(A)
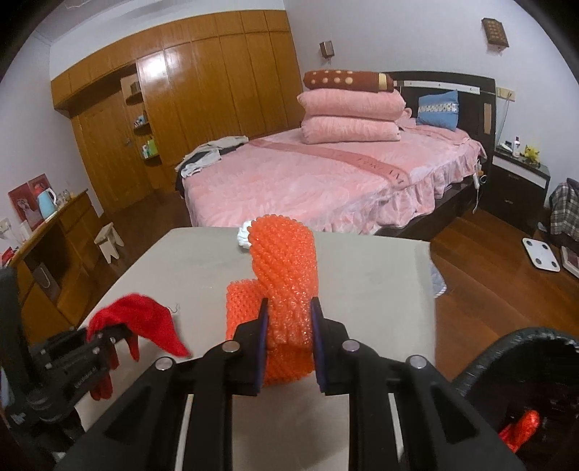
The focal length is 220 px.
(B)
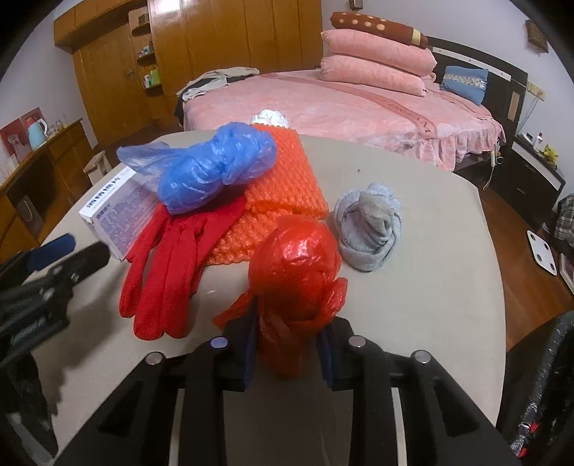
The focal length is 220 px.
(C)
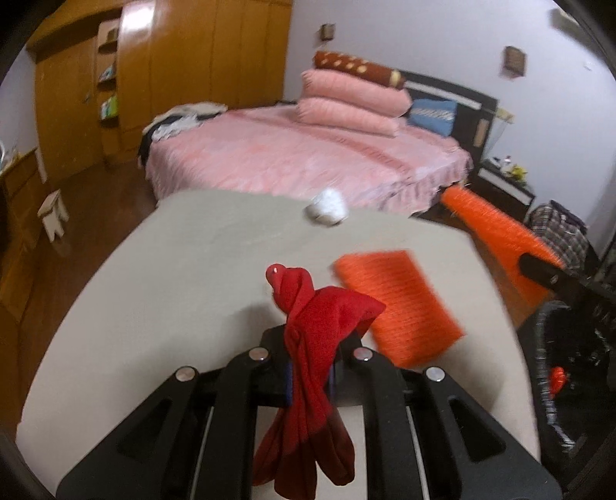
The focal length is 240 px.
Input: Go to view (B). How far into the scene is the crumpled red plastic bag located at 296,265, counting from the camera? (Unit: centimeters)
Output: 8.5
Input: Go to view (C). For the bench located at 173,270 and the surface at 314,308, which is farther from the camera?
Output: bench located at 173,270
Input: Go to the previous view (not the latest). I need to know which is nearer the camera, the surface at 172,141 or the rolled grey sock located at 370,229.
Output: rolled grey sock located at 370,229
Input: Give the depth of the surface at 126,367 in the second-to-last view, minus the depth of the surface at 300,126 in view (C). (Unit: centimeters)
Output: -104.1
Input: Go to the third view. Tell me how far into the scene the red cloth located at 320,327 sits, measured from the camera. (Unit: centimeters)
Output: 8.4
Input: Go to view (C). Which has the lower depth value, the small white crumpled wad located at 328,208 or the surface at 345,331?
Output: surface at 345,331
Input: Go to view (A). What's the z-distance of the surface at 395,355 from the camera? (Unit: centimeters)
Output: 19.4
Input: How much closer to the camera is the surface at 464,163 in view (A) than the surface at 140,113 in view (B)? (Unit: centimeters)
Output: 124.6
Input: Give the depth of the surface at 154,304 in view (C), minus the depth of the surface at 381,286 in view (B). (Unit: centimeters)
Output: 7.9
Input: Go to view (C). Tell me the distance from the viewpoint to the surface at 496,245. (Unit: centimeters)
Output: 14.6
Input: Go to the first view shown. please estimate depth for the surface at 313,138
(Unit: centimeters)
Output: 120.7
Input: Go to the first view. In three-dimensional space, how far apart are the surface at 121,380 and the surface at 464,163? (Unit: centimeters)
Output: 165.4
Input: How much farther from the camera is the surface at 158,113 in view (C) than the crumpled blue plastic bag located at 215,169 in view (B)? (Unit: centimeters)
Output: 184.7
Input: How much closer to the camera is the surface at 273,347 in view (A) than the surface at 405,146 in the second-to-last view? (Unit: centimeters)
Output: 45.9
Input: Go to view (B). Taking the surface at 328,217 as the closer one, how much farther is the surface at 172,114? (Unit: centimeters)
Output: 207.2
